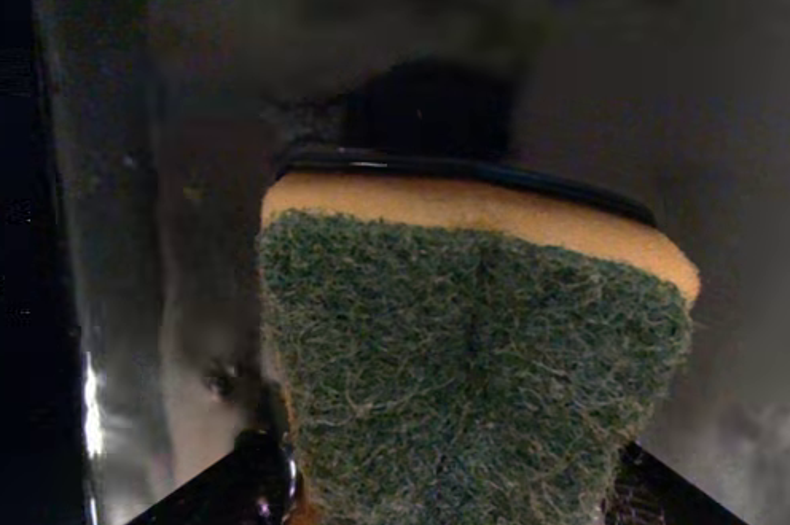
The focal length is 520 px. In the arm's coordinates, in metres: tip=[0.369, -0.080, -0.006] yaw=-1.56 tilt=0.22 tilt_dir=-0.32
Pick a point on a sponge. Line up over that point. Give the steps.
Sponge: at (470, 411)
Where the gripper would land: (436, 464)
Offset right in the picture ≈ 0.004 m
Offset up in the picture ≈ 0.018 m
Picture right, in the arm's axes = (cos(yaw), sin(yaw)) = (cos(-1.56), sin(-1.56)) = (0.011, -1.000)
Picture up, in the arm's axes = (-sin(yaw), cos(yaw)) = (1.000, 0.011)
Move = offset right × picture right + offset up × picture up = 0.004 × (0.011, -1.000) + 0.018 × (1.000, 0.011) = (0.018, -0.004) m
New position = tip + move = (0.369, -0.080) + (0.018, -0.004) = (0.387, -0.084) m
Length of the move = √(0.018² + (-0.004)²) = 0.018 m
Lined up to begin with (within 0.02 m)? 0.018 < 0.02, so yes
